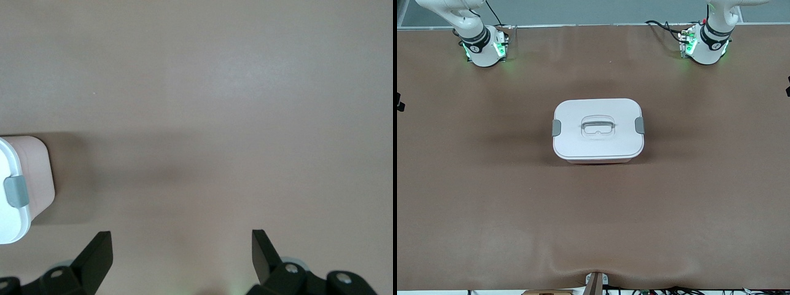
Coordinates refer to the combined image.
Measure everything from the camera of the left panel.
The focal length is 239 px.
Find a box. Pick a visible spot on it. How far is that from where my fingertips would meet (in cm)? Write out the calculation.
Where the fingertips would meet: at (182, 234), depth ≈ 16.4 cm
Box: at (25, 191), depth ≈ 49.0 cm
Ahead = object depth − fingertip depth = 49.0 − 16.4 = 32.6 cm
Right of the fingertips ≈ -34.9 cm
Down from the fingertips ≈ 2.8 cm
Total distance = √(ahead² + right² + down²) = √(32.6² + (-34.9)² + 2.8²) = 47.8 cm
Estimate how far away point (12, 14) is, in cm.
54.7
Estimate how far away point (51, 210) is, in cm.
64.8
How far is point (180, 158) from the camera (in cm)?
60.2
